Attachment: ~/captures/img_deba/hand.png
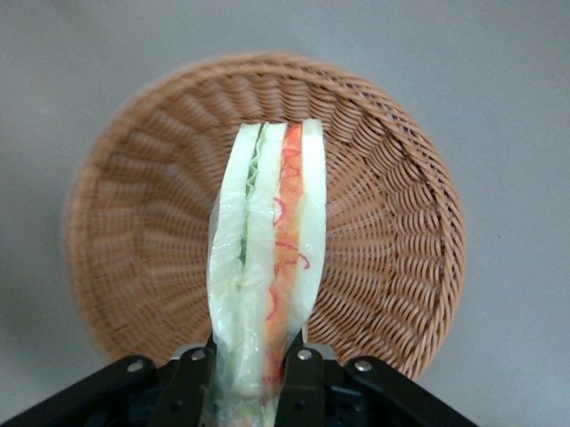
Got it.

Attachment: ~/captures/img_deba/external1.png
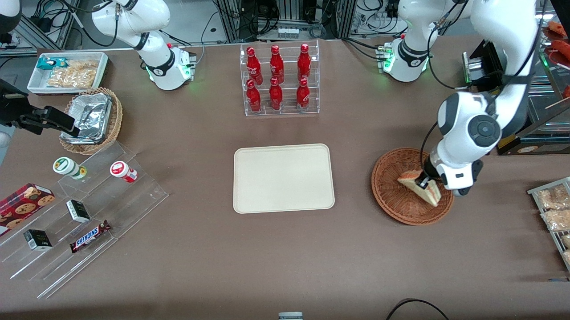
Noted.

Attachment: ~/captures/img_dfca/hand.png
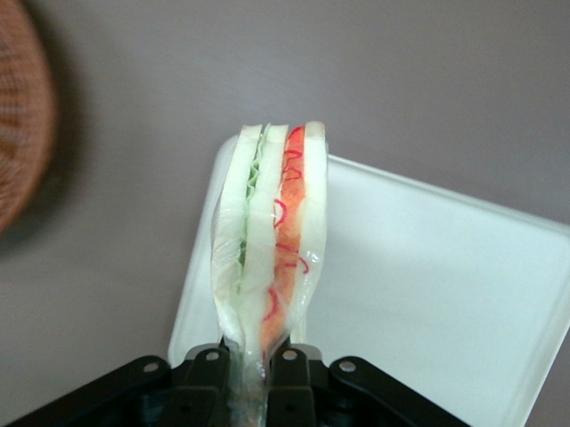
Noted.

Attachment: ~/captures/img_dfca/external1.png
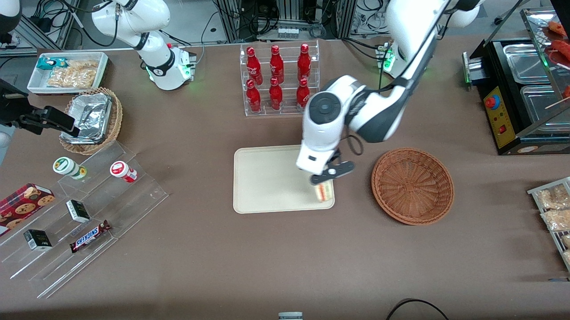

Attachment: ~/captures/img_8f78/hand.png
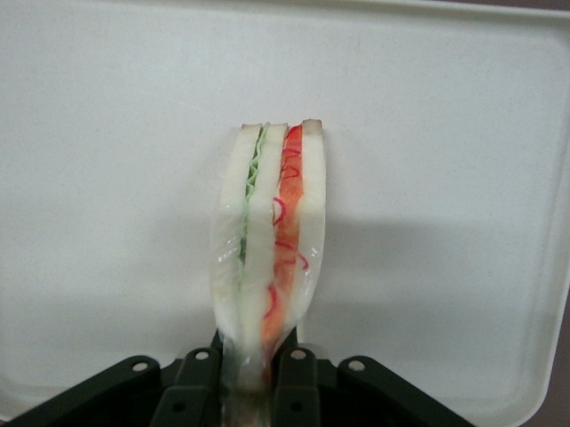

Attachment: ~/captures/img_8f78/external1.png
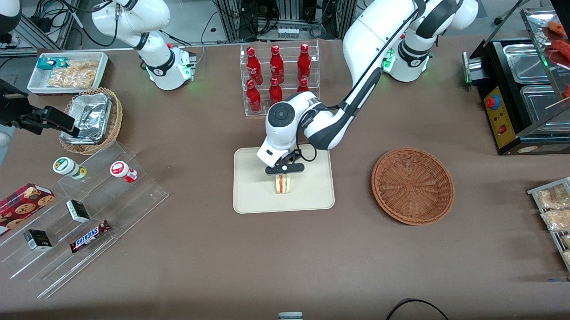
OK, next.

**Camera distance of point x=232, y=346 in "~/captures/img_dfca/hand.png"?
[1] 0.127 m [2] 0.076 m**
1

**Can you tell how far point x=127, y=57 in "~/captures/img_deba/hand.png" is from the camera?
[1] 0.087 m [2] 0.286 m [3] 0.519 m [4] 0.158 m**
2

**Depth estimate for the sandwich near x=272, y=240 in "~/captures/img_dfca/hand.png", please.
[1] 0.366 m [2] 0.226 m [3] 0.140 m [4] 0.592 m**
3

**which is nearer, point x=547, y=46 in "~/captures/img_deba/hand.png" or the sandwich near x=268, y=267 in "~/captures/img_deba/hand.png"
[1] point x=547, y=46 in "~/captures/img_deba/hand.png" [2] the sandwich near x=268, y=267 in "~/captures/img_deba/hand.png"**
2

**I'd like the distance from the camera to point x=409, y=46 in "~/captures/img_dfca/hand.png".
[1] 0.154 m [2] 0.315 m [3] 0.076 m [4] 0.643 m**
2

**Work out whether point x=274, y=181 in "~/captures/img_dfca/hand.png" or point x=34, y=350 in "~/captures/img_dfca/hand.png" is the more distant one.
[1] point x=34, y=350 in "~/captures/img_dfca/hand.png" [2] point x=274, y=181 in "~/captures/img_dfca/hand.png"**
1

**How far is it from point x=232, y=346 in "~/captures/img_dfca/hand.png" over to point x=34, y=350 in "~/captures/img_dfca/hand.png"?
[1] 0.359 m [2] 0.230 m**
1

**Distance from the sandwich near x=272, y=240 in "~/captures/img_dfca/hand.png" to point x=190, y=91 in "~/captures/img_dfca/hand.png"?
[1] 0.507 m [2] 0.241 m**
2

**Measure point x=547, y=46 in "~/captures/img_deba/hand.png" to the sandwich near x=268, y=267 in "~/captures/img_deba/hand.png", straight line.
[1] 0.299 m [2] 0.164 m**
1

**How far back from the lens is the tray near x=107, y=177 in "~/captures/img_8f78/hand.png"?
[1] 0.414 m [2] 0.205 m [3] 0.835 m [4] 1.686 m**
2

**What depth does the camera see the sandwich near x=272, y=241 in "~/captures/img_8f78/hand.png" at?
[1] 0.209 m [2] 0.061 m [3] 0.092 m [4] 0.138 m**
4

